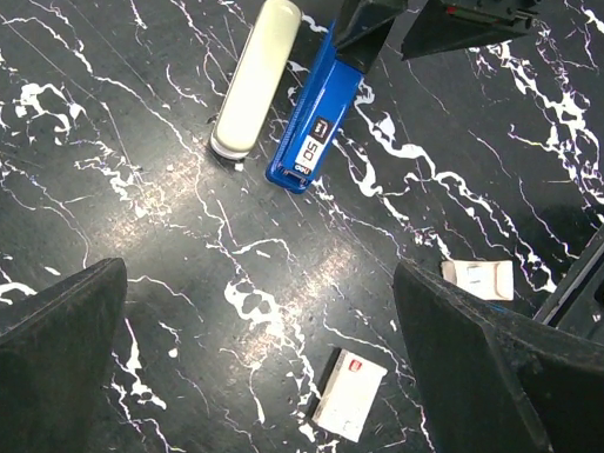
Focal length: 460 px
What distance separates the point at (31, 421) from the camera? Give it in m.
0.089 m
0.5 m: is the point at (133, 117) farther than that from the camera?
no
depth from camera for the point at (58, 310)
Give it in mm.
100 mm
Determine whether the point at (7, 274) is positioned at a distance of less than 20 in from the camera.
yes
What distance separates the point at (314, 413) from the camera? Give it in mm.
331 mm
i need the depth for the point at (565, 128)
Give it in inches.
16.8 in
